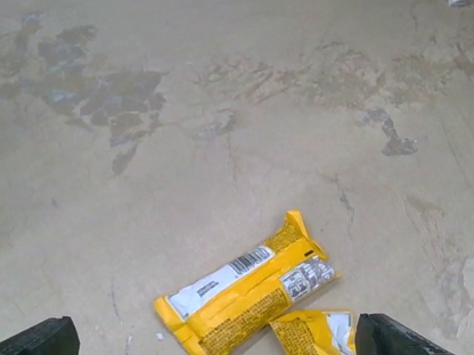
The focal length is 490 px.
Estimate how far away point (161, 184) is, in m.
0.40
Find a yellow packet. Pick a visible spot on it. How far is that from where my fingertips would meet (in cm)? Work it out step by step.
Where the fingertips would meet: pixel (217, 326), depth ≈ 14.8 cm
Yellow packet: pixel (220, 310), depth ≈ 33.7 cm
Forward = object depth - fingertip depth = 33.7 - 14.8 = 18.9 cm
Right of the fingertips ≈ -0.8 cm
Down from the fingertips ≈ 2.1 cm
Straight-line distance = √(forward² + right² + down²) = √(18.9² + (-0.8)² + 2.1²) = 19.0 cm
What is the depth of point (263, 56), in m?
0.47
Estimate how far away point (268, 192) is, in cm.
40.7
